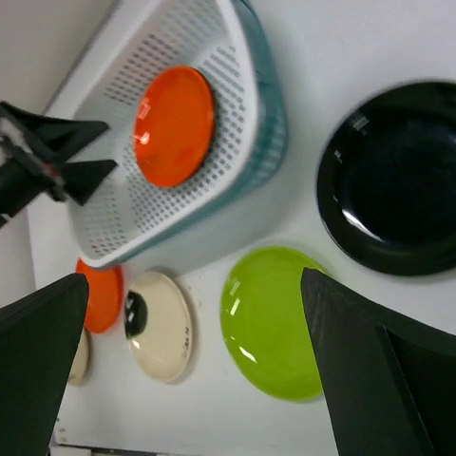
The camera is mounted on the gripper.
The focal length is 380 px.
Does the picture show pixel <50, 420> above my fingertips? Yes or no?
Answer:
no
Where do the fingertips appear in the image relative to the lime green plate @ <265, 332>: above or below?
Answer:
above
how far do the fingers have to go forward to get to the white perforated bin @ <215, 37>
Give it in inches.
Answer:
14.8 inches
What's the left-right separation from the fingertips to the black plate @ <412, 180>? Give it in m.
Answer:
right 0.165 metres
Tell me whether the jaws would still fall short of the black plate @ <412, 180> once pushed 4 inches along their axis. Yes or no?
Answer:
yes
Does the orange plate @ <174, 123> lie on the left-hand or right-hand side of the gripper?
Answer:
left
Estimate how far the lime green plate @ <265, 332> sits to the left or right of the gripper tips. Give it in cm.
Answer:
right 6.6 centimetres
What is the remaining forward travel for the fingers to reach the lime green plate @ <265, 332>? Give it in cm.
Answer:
8.9 centimetres
